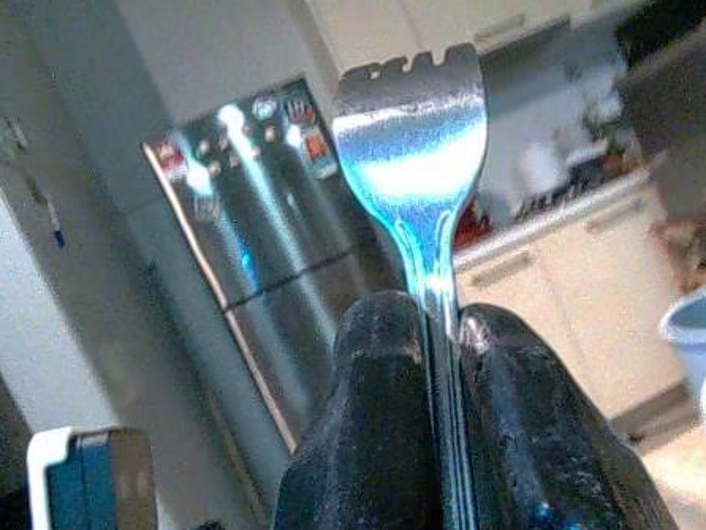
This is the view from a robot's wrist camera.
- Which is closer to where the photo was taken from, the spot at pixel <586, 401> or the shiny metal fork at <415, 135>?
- the spot at pixel <586, 401>
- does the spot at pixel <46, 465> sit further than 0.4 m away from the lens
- nope
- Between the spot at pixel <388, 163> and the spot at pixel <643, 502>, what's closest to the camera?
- the spot at pixel <643, 502>
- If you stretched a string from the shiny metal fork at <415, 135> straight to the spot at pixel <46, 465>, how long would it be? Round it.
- 0.15 m
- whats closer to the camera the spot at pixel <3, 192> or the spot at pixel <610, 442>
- the spot at pixel <610, 442>
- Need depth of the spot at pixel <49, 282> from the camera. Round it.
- 1.15 m
